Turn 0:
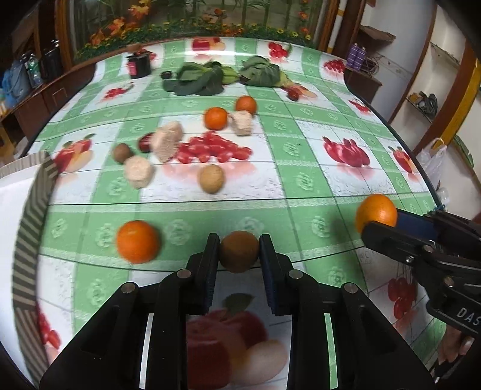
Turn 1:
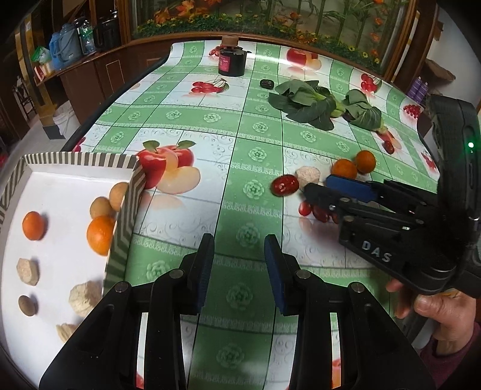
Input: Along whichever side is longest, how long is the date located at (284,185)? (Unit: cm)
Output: 2.9 cm
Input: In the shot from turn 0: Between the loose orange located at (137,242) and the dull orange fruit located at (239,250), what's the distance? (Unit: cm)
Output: 6.8 cm
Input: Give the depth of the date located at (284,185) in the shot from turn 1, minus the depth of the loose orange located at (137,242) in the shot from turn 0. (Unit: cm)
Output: 6.3 cm
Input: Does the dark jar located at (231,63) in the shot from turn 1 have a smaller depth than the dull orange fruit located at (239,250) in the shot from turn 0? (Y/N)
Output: N
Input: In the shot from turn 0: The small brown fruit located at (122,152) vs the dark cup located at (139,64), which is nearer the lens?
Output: The small brown fruit
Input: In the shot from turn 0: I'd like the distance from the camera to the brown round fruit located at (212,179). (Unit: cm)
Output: 15.2 cm
